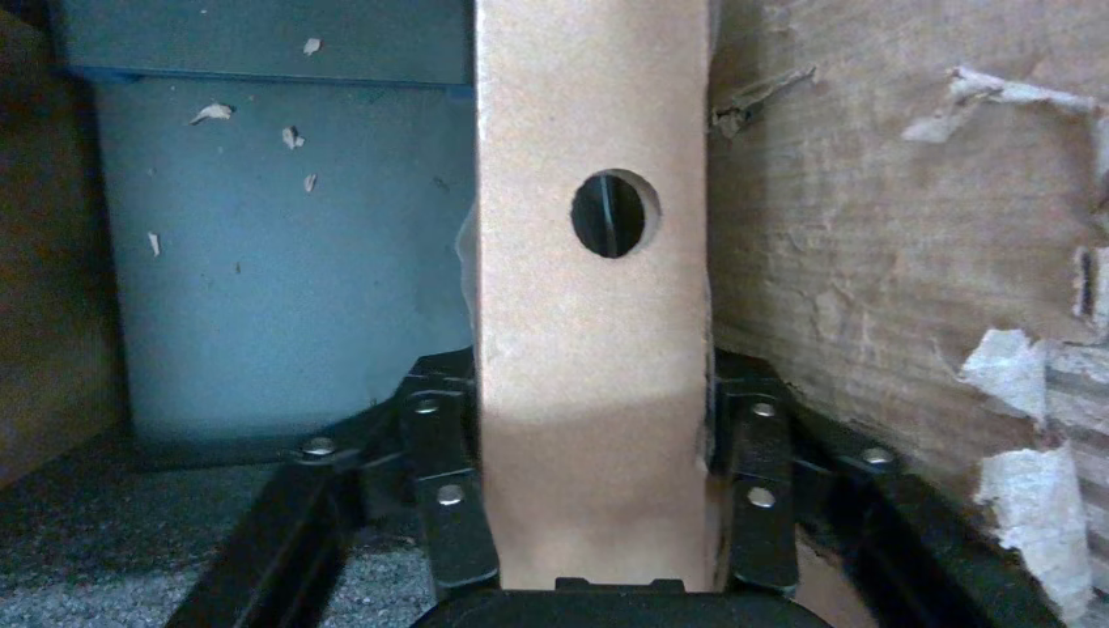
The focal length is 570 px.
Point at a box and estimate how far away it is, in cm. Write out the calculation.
Location: (589, 329)
Edges: (479, 297), (710, 293)
Apparent size = sqrt((710 - 479)^2 + (297 - 293)^2) = 231 px
Physical size ≈ 4.9 cm
Depth = focal length * physical size / apparent size = 570 * 4.9 / 231 = 12.1 cm
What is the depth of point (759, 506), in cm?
8.9
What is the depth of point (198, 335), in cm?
26.5
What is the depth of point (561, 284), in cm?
11.7
